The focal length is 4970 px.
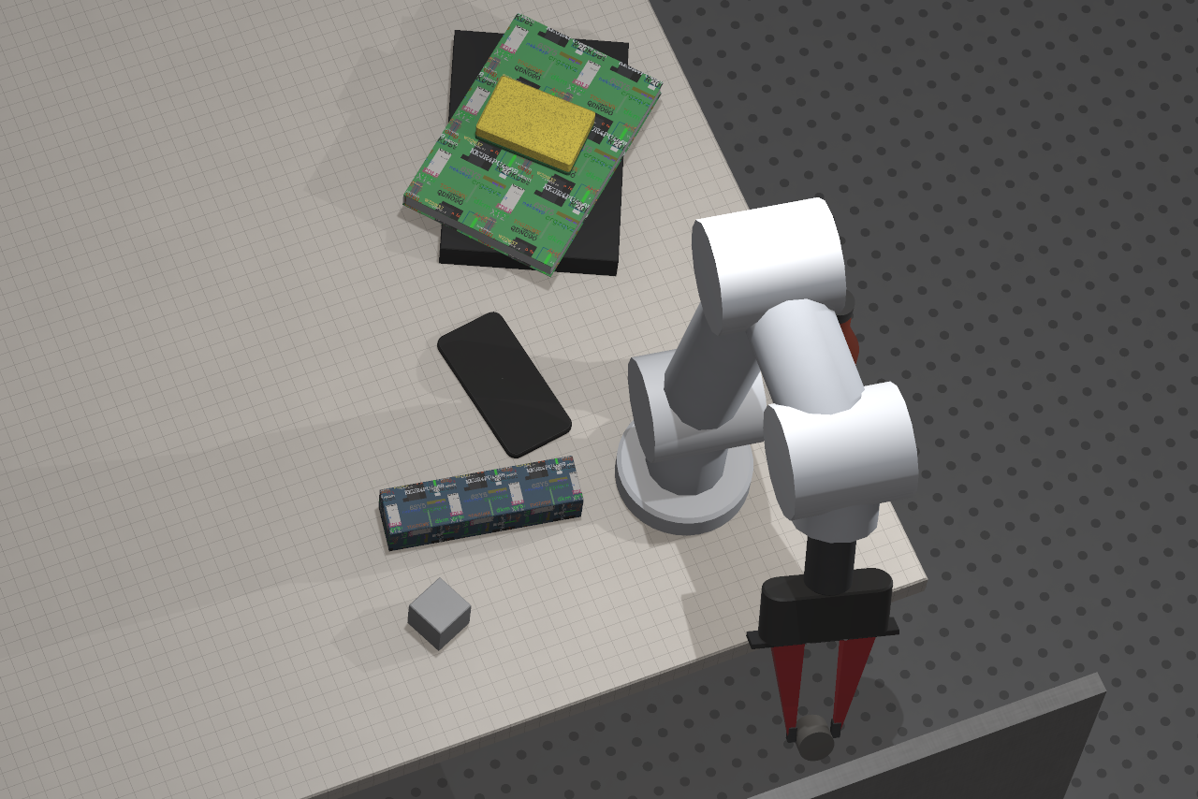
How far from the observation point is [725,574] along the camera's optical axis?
478.7 centimetres

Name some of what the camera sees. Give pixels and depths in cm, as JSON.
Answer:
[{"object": "phone", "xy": [504, 384], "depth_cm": 485.4}, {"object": "book", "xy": [518, 187], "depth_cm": 490.5}]

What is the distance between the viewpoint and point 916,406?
5688 millimetres

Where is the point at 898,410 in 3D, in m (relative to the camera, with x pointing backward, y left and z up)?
(-4.239, -0.256, -0.009)

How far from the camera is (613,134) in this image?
4940 millimetres

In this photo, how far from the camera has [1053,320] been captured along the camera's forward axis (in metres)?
5.752

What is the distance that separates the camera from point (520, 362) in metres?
4.867

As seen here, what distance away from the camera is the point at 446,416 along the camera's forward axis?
4843 mm

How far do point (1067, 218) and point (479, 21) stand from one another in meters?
1.031

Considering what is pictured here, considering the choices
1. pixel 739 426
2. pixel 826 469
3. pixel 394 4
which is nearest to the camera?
pixel 826 469

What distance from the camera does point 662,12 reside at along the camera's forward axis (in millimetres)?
5904

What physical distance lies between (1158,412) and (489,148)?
111.7cm

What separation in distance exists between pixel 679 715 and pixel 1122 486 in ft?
1.939

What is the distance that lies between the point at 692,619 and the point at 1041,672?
0.887m

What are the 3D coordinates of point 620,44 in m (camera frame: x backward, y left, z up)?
(-5.013, -0.021, 0.358)

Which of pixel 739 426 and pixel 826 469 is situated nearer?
pixel 826 469

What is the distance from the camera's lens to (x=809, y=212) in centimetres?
424.3

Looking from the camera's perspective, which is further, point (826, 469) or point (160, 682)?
point (160, 682)
